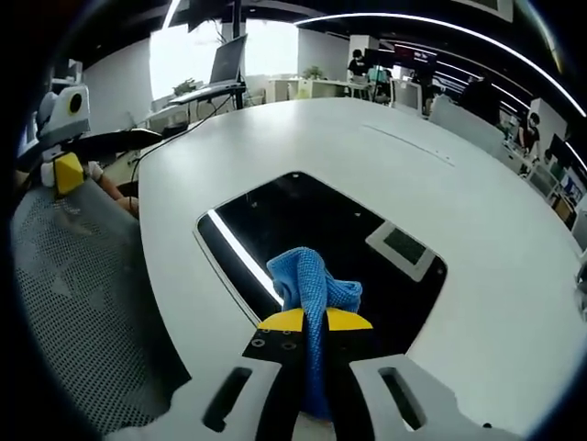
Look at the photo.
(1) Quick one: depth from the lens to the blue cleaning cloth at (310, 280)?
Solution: Estimated at 0.109 m.
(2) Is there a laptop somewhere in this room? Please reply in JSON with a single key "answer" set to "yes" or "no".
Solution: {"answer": "yes"}
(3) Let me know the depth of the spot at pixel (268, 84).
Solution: 3.775 m, roughly.
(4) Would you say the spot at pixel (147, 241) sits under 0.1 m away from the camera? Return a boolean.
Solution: false
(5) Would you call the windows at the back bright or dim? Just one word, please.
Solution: Bright
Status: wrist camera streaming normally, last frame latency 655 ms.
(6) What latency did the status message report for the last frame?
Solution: The reported latency for the last frame was 655 ms.
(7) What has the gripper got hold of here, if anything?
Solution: A blue cloth
